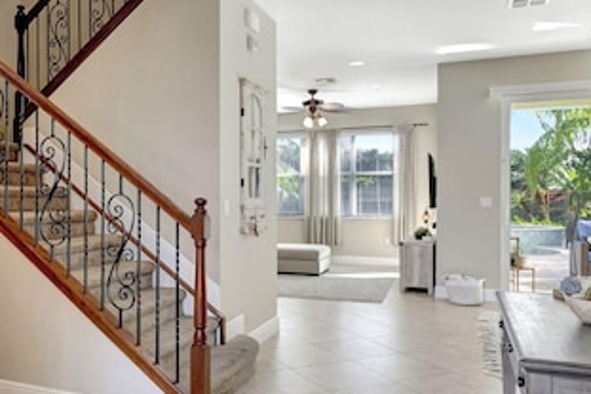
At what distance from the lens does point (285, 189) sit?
449 inches

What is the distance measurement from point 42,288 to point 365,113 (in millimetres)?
8672

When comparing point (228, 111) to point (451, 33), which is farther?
point (451, 33)

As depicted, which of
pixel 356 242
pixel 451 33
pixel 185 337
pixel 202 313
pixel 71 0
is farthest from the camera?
pixel 356 242

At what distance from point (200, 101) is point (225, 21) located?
2.06 feet

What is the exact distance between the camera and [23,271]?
3029mm

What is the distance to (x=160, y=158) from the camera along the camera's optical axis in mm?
4199

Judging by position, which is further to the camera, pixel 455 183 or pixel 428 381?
pixel 455 183

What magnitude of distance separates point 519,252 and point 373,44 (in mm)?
4055

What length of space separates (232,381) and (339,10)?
335 cm

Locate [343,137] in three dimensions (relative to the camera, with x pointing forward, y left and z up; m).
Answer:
(11.09, -0.83, 1.13)

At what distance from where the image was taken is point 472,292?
274 inches

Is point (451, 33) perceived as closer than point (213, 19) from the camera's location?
No

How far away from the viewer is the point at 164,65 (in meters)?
4.19

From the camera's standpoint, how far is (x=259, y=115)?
4.86m

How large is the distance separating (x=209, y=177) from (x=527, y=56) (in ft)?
15.3

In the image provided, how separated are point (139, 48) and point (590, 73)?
16.9 ft

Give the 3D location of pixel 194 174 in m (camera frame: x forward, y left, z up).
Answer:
(4.11, 0.77, 0.17)

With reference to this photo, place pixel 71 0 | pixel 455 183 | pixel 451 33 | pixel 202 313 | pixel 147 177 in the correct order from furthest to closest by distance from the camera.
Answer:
pixel 455 183
pixel 451 33
pixel 71 0
pixel 147 177
pixel 202 313

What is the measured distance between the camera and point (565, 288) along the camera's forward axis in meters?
2.31

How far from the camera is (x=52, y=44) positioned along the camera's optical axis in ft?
16.5

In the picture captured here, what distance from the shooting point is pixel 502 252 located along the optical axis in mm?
7184

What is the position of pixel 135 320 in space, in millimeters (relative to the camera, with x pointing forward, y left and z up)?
(3470, 1031, -792)
